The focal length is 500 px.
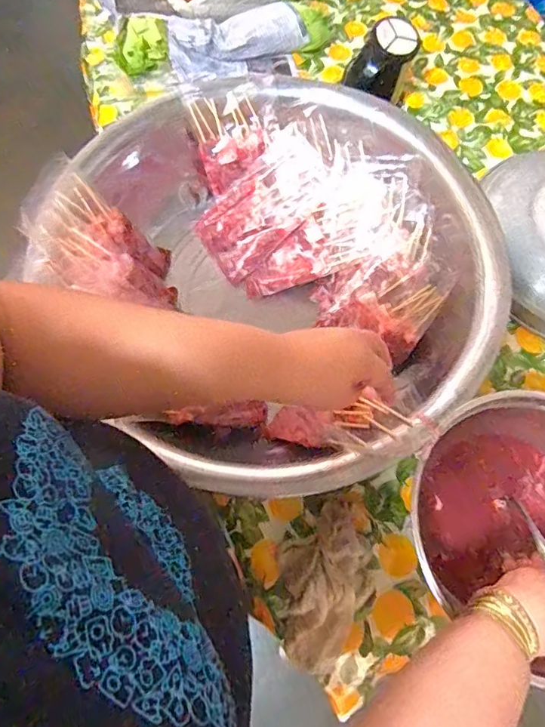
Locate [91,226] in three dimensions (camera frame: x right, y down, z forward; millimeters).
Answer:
(-248, -191, 660)

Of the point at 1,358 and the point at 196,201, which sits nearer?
the point at 1,358

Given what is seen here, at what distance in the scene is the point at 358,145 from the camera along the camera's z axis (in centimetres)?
71.7

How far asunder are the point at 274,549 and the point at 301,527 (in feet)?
0.142

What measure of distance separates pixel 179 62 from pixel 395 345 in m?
0.657

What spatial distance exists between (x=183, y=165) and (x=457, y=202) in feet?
1.401

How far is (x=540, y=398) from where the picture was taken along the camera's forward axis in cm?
55.3

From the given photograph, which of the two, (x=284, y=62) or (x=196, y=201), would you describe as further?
(x=284, y=62)

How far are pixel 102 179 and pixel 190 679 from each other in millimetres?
651

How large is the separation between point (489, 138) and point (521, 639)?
77.5 cm

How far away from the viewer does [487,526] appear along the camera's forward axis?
61.4 centimetres

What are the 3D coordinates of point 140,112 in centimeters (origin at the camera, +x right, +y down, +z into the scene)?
(-19.3, -37.0, 68.4)

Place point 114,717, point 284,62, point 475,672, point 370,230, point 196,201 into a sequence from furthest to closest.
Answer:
point 284,62, point 196,201, point 370,230, point 475,672, point 114,717

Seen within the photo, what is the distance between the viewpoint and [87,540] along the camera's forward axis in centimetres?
23.5

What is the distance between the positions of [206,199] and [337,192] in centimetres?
22.9

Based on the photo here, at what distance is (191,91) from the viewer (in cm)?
69.6

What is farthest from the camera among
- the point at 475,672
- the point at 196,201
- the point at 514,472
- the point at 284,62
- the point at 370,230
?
the point at 284,62

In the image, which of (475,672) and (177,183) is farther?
(177,183)

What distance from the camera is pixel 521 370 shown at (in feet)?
2.327

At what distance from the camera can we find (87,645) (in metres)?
0.208

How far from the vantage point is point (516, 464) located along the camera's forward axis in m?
0.632

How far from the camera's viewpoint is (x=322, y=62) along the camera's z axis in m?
0.892

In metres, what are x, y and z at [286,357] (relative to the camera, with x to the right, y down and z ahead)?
(0.012, -0.009, 0.422)
